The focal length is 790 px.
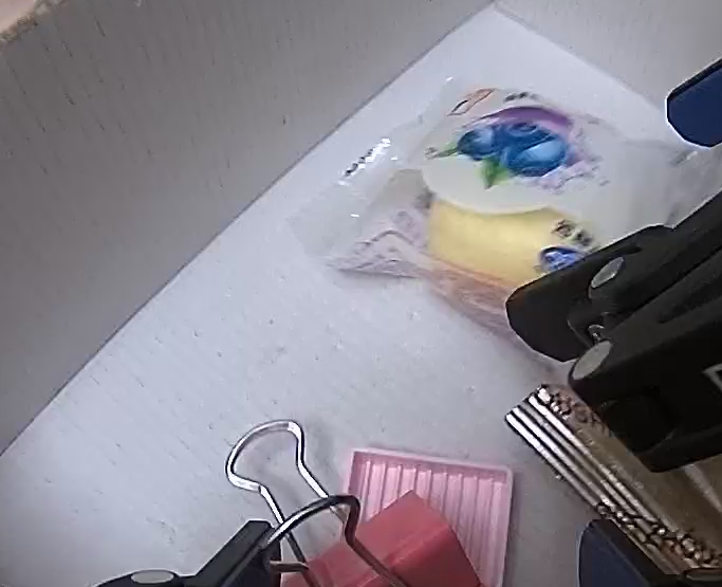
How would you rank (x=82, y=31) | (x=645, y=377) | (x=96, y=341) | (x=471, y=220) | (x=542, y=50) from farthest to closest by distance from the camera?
1. (x=542, y=50)
2. (x=96, y=341)
3. (x=471, y=220)
4. (x=82, y=31)
5. (x=645, y=377)

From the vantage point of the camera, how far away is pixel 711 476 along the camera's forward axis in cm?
16.8

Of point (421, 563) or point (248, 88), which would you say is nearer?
point (421, 563)

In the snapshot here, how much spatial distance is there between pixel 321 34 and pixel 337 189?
1.93 inches

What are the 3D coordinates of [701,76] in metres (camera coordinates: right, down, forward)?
(0.082, -0.054, 0.176)

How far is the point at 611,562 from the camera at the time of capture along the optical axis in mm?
111

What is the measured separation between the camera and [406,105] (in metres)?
0.27

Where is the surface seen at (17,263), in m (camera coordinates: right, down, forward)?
(-0.082, -0.008, 0.177)

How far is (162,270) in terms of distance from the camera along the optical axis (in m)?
0.23

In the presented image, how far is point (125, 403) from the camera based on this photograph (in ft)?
0.71

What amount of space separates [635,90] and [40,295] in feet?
0.69

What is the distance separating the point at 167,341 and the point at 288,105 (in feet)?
0.25

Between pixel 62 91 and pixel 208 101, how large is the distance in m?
0.05

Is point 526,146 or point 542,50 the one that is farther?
point 542,50

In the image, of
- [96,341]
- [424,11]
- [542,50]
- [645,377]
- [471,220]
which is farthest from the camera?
[542,50]

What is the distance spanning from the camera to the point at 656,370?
0.317ft

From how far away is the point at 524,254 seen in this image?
0.626 ft

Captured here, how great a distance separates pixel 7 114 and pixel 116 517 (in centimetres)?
11.0

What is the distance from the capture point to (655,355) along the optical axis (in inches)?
3.78

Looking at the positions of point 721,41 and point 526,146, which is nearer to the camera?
point 526,146

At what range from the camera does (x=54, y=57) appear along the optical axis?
153 mm

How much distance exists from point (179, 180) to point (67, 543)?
103mm

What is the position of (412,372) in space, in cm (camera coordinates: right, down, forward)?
(1.4, 2.2, 22.1)
